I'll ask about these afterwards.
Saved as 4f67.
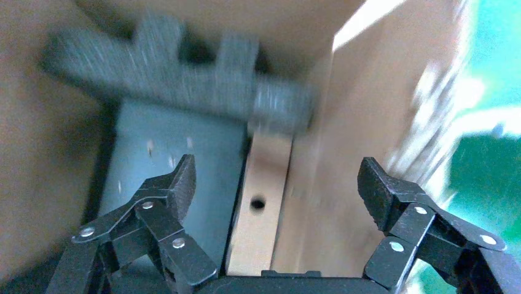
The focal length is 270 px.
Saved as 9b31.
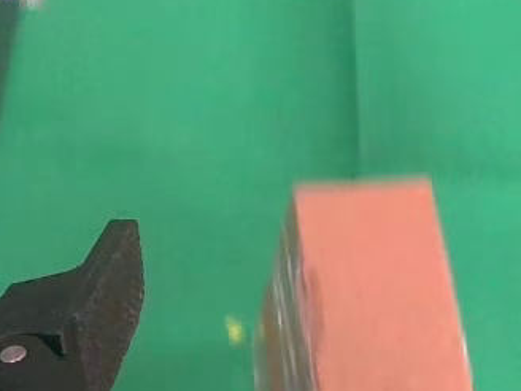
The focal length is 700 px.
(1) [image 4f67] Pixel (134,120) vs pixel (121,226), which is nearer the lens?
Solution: pixel (121,226)
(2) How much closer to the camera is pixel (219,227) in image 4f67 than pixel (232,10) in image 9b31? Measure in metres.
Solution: 0.187 meters
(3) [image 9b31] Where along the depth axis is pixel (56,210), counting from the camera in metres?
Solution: roughly 0.483 meters
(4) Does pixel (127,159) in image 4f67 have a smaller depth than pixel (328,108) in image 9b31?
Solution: yes
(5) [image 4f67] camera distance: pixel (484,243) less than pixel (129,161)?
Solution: yes
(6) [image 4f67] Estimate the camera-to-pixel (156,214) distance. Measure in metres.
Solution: roughly 0.096 meters
